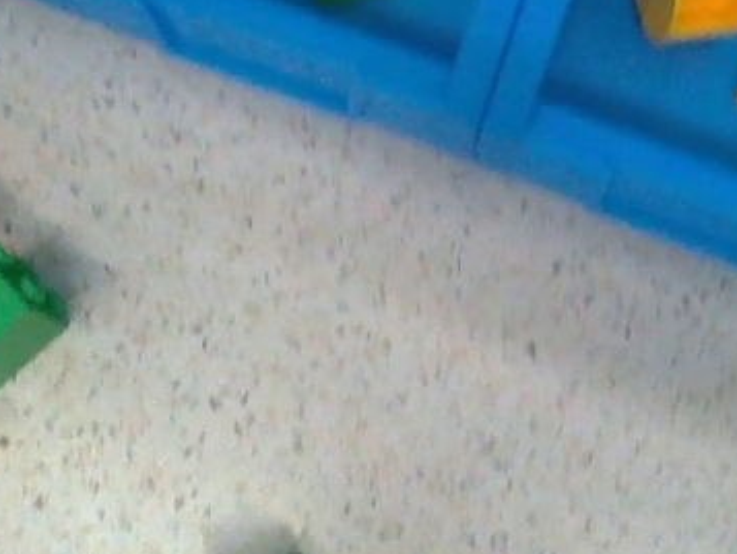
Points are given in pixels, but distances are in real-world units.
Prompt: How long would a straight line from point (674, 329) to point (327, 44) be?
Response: 15.3 centimeters

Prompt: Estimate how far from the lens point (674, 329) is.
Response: 28.0 centimeters

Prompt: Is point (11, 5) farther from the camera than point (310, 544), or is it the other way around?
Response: point (11, 5)

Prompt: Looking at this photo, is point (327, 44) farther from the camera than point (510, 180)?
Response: no

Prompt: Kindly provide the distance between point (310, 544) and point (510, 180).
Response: 14.6 centimeters

